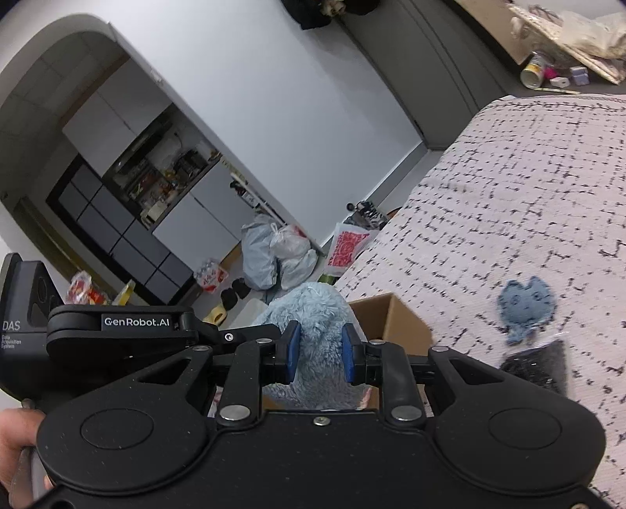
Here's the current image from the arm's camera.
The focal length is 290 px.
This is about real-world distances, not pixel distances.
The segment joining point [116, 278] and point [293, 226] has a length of 2.33m.
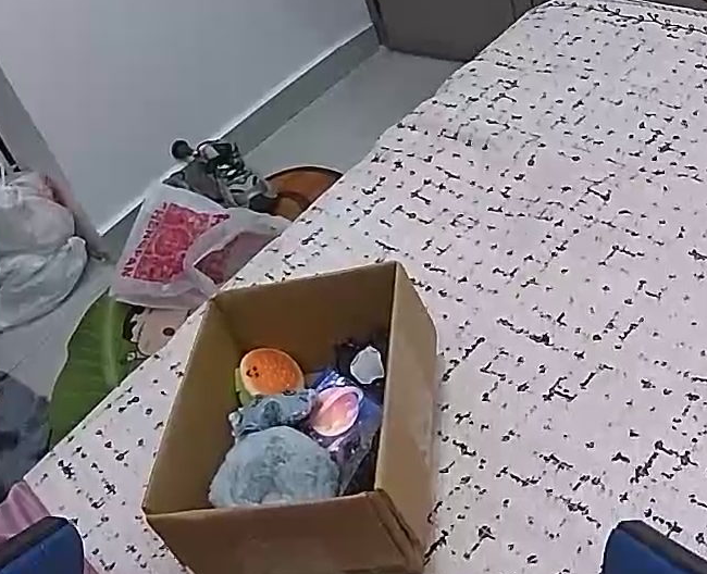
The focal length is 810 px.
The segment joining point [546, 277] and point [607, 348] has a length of 0.09m.
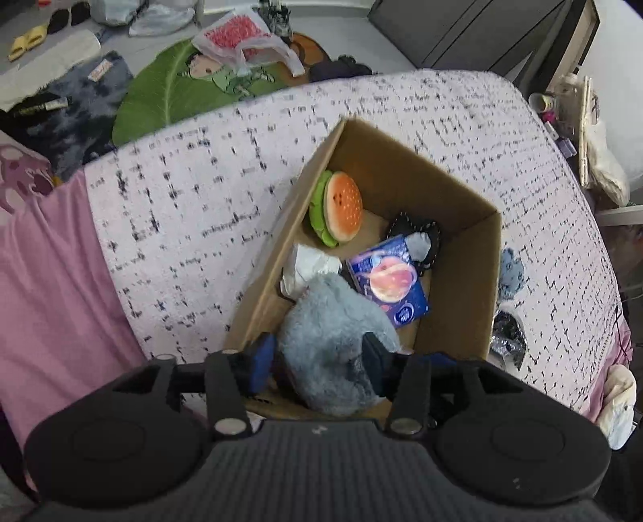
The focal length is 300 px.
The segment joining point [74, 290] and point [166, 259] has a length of 0.09m.
